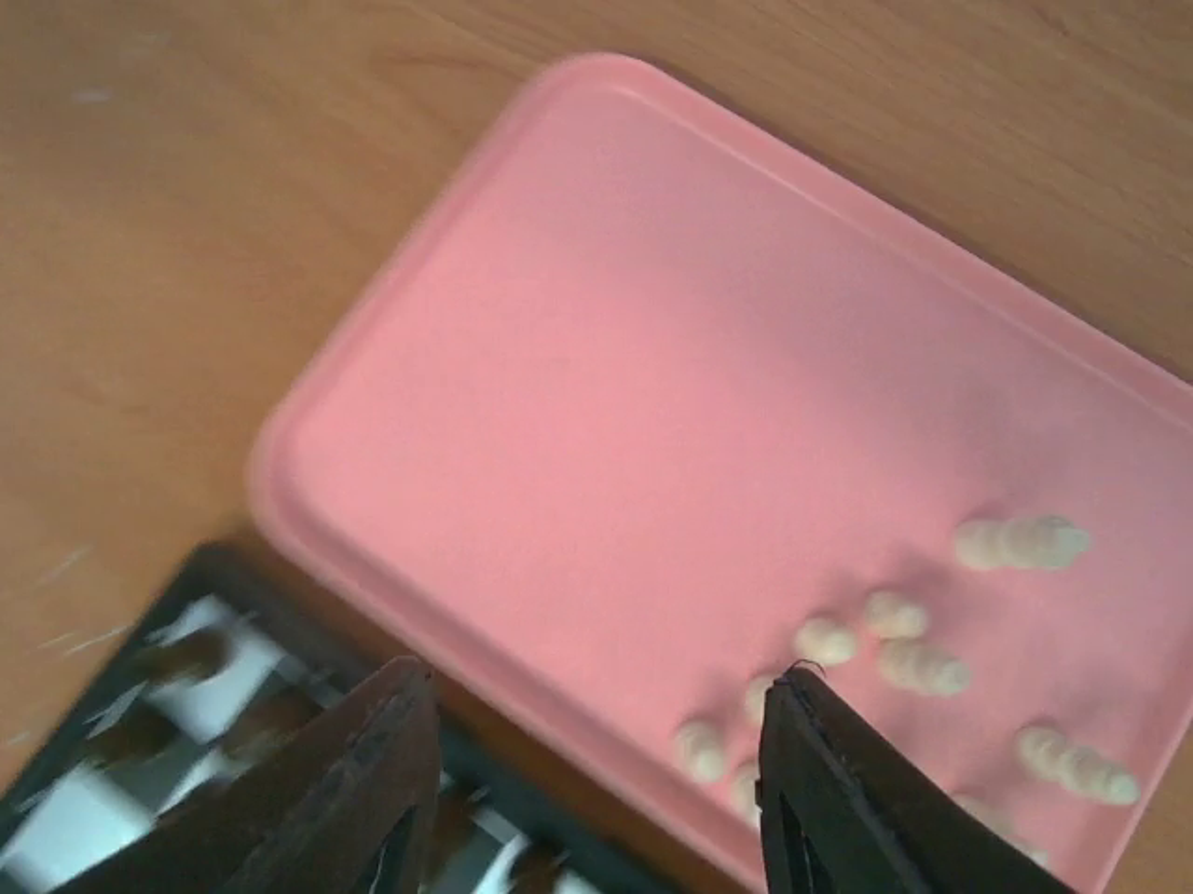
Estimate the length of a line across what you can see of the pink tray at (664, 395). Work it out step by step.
Real size: about 22.3 cm
Edge pixels: (606, 784), (940, 238)
Apparent size = sqrt((940 - 606)^2 + (784 - 238)^2) = 640 px
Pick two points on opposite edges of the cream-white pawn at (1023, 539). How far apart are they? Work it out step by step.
Real size: about 1.5 cm
Edge pixels: (1023, 518), (1023, 567)
Apparent size = 567 - 518 = 49 px
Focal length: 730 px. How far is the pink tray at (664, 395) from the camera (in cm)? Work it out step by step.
Distance from the camera = focal length * real size / apparent size = 730 * 22.3 / 640 = 25.4 cm
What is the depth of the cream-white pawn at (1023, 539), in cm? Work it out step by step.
Distance from the camera = focal length * real size / apparent size = 730 * 1.5 / 49 = 22.3 cm
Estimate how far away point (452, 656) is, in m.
0.24
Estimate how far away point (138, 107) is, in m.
0.29
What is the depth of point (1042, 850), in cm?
23.6
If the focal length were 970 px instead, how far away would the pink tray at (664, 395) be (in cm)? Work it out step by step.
Distance from the camera = focal length * real size / apparent size = 970 * 22.3 / 640 = 33.8 cm
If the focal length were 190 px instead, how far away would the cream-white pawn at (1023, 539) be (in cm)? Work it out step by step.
Distance from the camera = focal length * real size / apparent size = 190 * 1.5 / 49 = 5.8 cm
